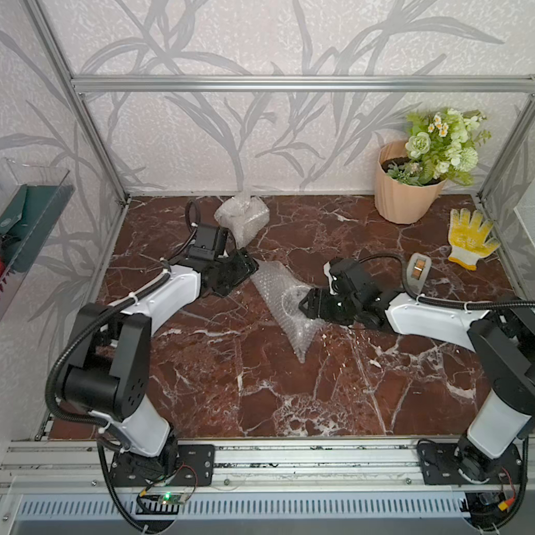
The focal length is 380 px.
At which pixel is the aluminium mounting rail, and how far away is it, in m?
(367, 466), 0.762 m
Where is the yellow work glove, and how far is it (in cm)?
(467, 238), 111.0 cm
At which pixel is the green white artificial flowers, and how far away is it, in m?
(441, 145), 0.967 m
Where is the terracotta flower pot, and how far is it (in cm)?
(391, 194), 105.2 cm
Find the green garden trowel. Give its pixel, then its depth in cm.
(32, 212), 76.1 cm
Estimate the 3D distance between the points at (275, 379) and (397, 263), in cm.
45.8
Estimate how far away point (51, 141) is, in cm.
92.4
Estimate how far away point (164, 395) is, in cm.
84.3
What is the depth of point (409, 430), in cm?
79.6
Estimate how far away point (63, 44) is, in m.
0.893
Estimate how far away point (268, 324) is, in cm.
94.8
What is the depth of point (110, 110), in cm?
103.4
